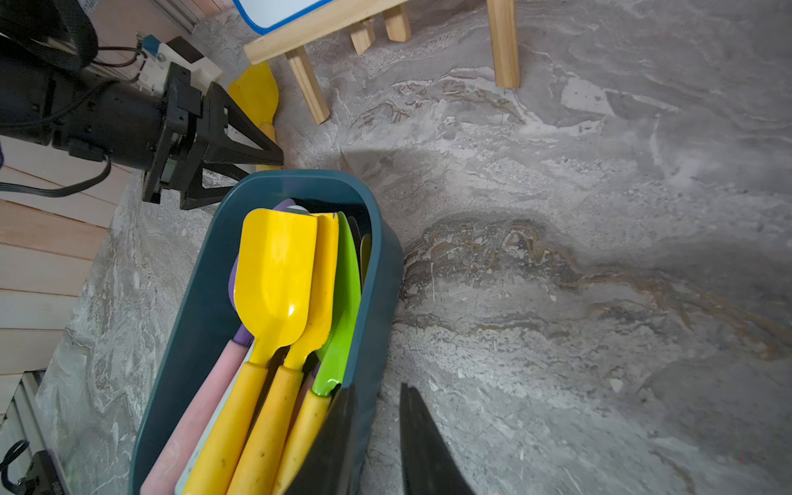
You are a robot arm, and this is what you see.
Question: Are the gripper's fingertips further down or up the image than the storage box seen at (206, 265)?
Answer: down

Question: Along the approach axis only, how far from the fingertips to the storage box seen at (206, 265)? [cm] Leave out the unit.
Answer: 13.3

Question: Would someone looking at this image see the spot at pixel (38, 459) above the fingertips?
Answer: no

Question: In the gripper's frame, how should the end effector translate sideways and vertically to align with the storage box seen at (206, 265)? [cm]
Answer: left 14.4, then down 2.9

